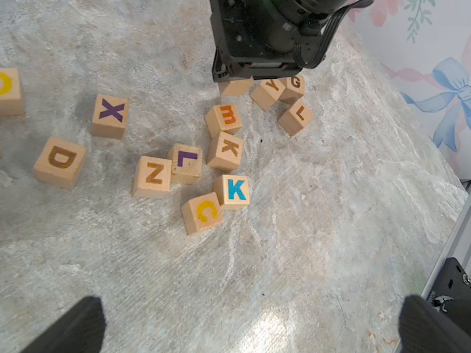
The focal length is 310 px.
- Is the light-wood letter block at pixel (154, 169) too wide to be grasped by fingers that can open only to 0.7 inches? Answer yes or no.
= Yes.
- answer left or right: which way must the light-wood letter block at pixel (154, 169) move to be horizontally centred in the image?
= right
